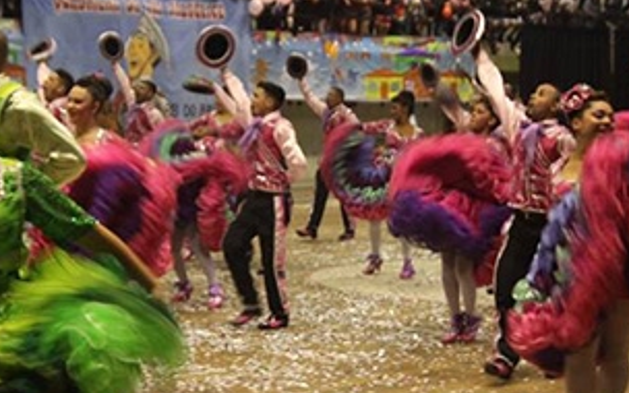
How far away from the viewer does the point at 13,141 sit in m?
4.67

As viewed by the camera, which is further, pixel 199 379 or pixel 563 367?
pixel 199 379

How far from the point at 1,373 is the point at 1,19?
48.6ft

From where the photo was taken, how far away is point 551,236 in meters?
5.72

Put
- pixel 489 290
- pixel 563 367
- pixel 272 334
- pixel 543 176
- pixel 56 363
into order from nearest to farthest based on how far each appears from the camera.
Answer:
pixel 56 363
pixel 563 367
pixel 543 176
pixel 272 334
pixel 489 290

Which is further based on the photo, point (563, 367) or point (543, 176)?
point (543, 176)

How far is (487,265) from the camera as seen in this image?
875 centimetres

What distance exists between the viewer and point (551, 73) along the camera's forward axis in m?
24.4

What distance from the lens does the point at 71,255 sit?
3.79 metres

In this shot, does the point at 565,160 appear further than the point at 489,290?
No

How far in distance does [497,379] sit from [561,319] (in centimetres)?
242

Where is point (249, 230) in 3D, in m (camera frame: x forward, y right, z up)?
(9.36, -0.47, -0.25)

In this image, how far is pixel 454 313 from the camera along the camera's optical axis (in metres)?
9.01

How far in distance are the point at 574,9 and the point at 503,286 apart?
18.2 metres

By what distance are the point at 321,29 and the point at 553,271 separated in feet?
53.5

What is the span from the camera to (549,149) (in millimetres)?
7333

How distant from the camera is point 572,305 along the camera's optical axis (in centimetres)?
549

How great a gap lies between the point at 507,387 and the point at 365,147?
4.12 m

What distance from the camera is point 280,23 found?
69.3ft

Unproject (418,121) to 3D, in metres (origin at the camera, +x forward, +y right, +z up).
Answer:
(26.05, 2.06, 1.49)

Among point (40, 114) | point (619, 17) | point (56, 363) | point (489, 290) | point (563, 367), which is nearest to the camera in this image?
point (56, 363)

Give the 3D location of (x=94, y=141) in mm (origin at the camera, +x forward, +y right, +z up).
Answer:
(6658, -1135, 283)

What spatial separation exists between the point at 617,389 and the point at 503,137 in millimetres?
2907
